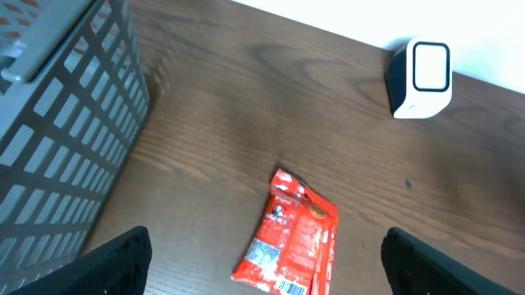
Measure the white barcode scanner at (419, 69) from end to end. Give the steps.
Actual size ≈ 13.9 cm
Edge pixels: (419, 38), (419, 118)
Size in the image = 118 - 38 = 80 px
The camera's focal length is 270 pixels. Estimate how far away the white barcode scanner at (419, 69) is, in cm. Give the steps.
Distance from the camera = focal length * actual size / size in the image = 270 * 13.9 / 80 = 46.9 cm
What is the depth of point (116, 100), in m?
0.272
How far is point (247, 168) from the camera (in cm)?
42.7
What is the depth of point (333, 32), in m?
0.540
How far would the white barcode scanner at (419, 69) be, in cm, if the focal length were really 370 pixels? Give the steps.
Distance from the camera = focal length * actual size / size in the image = 370 * 13.9 / 80 = 64.3 cm
